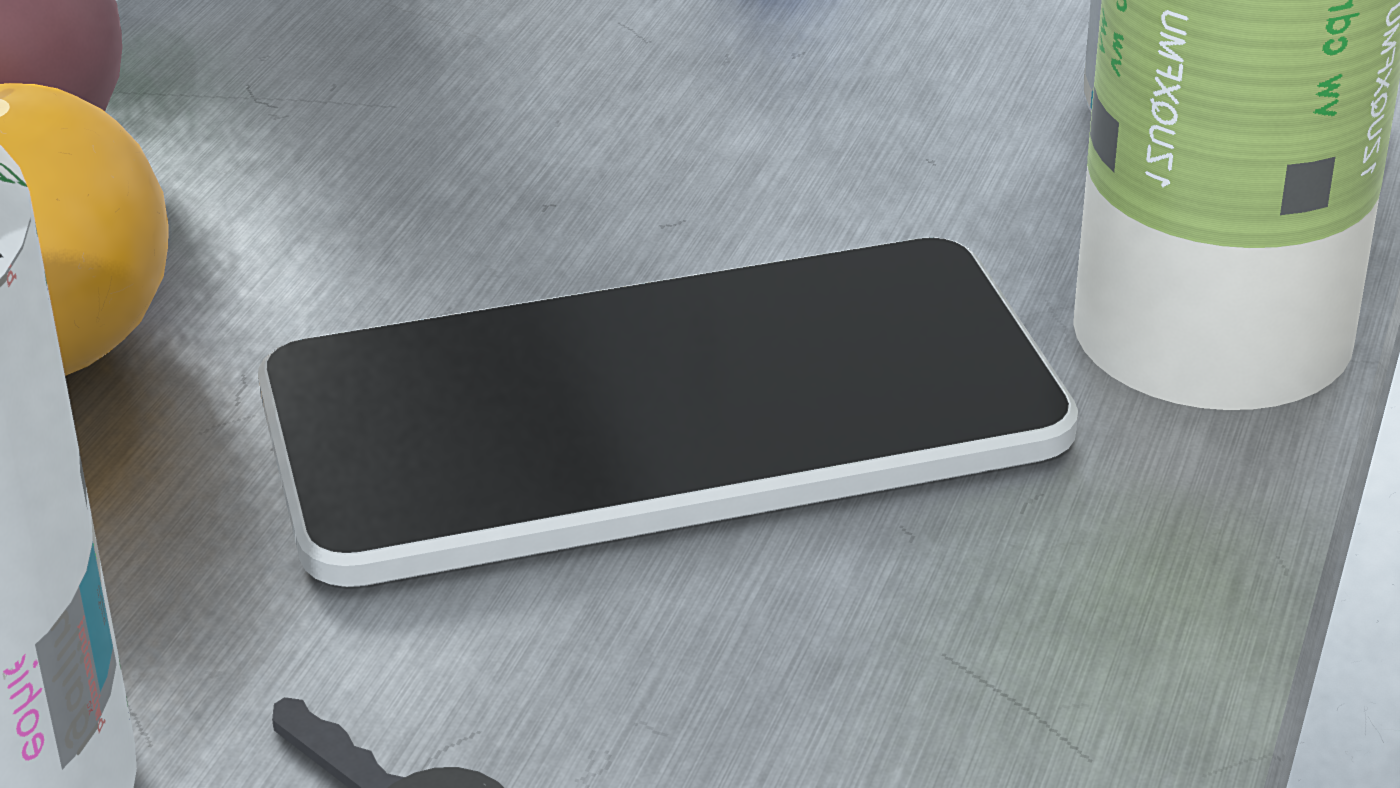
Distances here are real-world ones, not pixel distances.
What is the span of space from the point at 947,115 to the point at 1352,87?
0.505 ft

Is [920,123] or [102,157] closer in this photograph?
[102,157]

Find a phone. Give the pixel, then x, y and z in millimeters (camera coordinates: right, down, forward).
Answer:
[652,408], at (-10, 3, 526)

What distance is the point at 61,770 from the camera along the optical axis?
412mm

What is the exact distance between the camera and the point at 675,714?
0.465 m

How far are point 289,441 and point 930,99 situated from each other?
0.204 meters

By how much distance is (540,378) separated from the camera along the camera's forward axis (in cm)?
53.5

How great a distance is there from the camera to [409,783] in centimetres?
44.7

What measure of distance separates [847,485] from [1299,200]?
10.5 cm

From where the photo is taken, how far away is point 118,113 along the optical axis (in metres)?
0.641

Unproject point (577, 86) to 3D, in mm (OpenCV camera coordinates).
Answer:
(-31, -77, 650)

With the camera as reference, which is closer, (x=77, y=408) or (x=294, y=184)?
(x=77, y=408)

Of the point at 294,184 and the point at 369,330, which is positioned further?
the point at 294,184

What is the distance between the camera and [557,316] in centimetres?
55.3

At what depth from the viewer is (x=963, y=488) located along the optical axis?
1.696 feet

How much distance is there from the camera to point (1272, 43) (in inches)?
19.15

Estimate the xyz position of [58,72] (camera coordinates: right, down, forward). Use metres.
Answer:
(-0.144, -0.072, 0.582)

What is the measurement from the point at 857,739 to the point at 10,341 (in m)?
0.168
